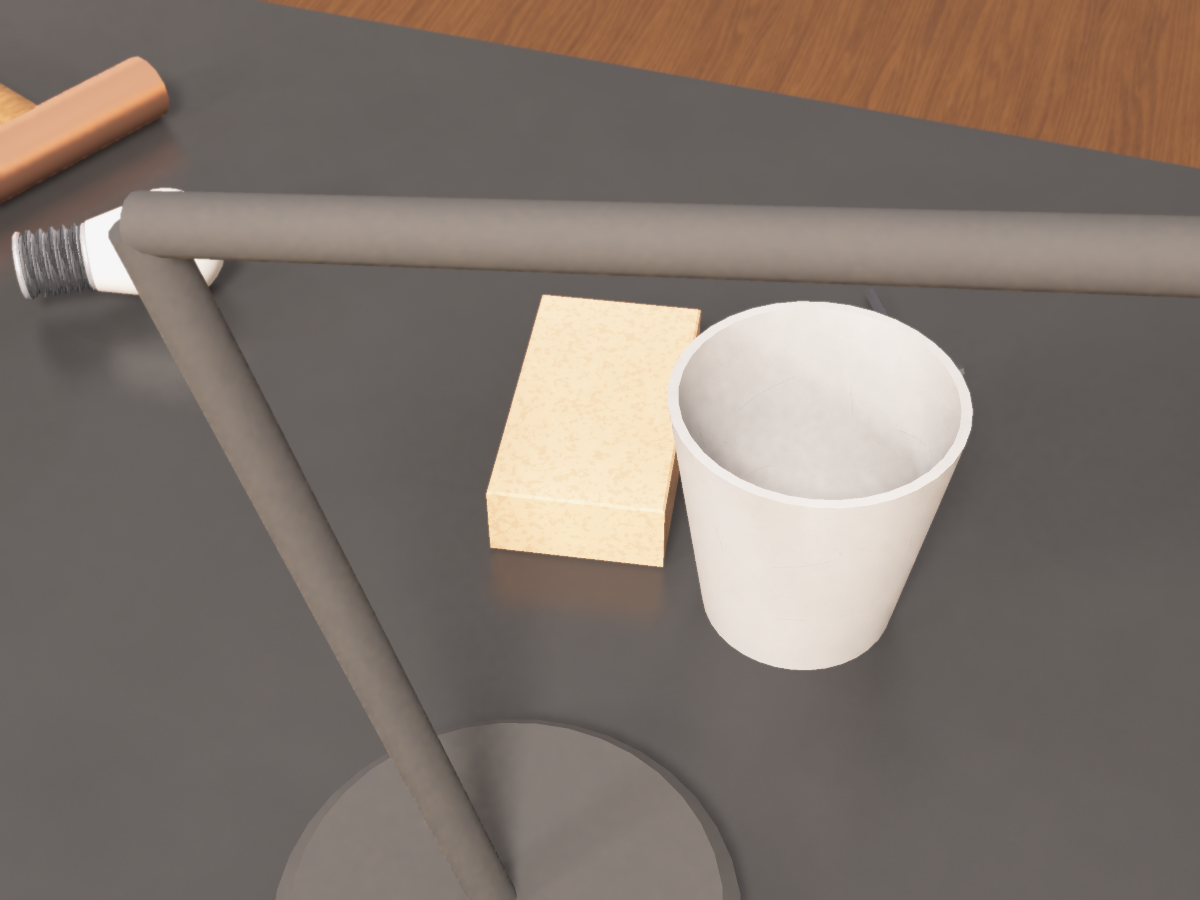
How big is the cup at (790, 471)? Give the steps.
Actual span: about 10.7 cm
Edges: (720, 635), (861, 308)
Span in the image = sqrt((861 - 720)^2 + (635 - 308)^2) = 356 px
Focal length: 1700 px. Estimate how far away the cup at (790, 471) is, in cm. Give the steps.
Distance from the camera = focal length * actual span / span in the image = 1700 * 10.7 / 356 = 51.1 cm
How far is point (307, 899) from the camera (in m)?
0.44
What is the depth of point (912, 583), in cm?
53.8
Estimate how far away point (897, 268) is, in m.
0.26
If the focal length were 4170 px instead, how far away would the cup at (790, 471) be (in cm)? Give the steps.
Distance from the camera = focal length * actual span / span in the image = 4170 * 10.7 / 356 = 125.3 cm
